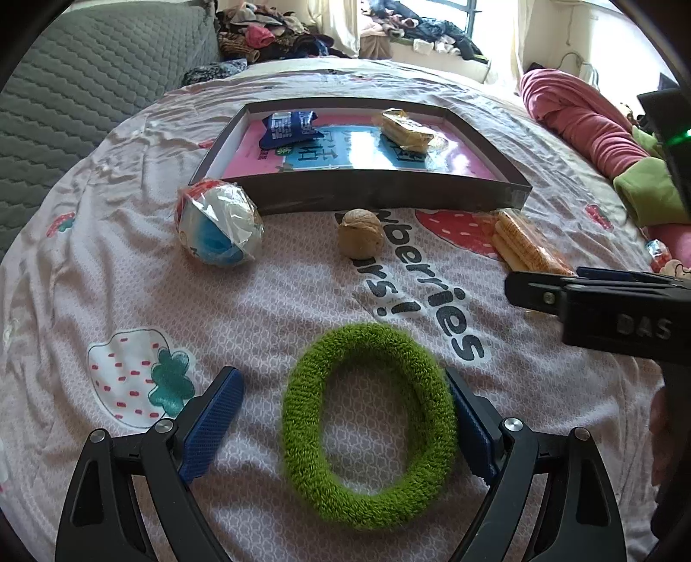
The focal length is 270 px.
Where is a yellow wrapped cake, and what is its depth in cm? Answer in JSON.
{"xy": [408, 129], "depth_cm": 23.8}
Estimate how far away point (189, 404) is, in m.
0.08
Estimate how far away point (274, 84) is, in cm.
44.9
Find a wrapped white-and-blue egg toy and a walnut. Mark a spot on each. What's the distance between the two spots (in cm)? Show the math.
Wrapped white-and-blue egg toy: pixel (217, 228), depth: about 12.9 cm
Walnut: pixel (360, 233), depth: about 15.7 cm
Difference in the image plane: about 7.8 cm
Depth difference = 15.7 - 12.9 = 2.8 cm
Total distance = sqrt(difference in the image plane^2 + depth difference^2) = sqrt(7.8^2 + 2.8^2) = 8.3 cm
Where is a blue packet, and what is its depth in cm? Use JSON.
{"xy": [289, 128], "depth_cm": 24.5}
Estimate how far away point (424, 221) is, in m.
0.19
